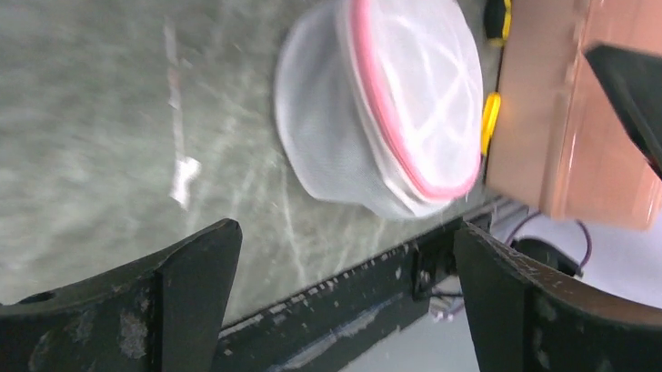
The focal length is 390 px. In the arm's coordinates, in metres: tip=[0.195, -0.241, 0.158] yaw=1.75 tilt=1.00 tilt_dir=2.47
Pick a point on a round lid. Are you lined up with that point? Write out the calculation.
Round lid: at (415, 51)
Spot straight below the gripper: (171, 161)
Offset right in the image ≈ 0.087 m
Offset up in the image ≈ 0.065 m
Image right, in the arm's axes = (cos(yaw), sin(yaw)) = (cos(1.75), sin(1.75)) = (-0.178, 0.984)
Image up, in the arm's axes = (-sin(yaw), cos(yaw)) = (-0.984, -0.178)
Move = offset right × image right + offset up × image up = 0.087 × (-0.178, 0.984) + 0.065 × (-0.984, -0.178) = (-0.079, 0.074) m
New position = tip + move = (0.195, -0.241) + (-0.079, 0.074) = (0.116, -0.167) m
Distance to move = √((-0.079)² + 0.074²) = 0.108 m
Lined up (within 0.02 m)? 0.108 ≥ 0.02, so no
